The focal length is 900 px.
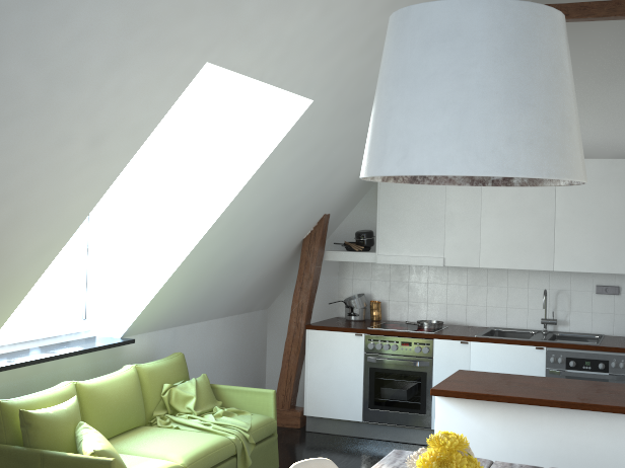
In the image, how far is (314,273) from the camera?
7.80 meters

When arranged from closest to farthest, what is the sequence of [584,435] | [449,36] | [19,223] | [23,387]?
[449,36] < [19,223] < [584,435] < [23,387]

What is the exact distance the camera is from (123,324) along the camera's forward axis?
20.7 feet

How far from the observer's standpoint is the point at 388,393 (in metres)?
7.41

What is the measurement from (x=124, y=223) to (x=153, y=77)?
7.50 ft

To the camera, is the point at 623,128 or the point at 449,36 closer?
the point at 449,36

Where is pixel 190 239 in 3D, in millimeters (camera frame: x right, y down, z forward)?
(-828, 37, 6124)

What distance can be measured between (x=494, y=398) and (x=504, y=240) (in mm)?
2764

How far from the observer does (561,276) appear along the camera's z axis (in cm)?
761

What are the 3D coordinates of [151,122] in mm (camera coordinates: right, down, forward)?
(-800, -559, 4489)

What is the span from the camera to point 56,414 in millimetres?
4839

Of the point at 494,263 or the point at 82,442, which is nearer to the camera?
the point at 82,442

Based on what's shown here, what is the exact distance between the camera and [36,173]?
161 inches

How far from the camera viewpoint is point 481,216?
740 centimetres

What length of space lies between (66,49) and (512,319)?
5.20 m

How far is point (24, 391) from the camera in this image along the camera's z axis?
5.43 meters

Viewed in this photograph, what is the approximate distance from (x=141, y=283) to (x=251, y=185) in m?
1.04

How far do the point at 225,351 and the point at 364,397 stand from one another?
1.28m

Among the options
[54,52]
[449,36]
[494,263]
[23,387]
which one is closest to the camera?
[449,36]

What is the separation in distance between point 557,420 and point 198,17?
8.96ft

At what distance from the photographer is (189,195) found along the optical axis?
6.13 m

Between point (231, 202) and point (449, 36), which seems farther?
point (231, 202)

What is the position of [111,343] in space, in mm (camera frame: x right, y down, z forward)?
(-1337, 730, 6038)
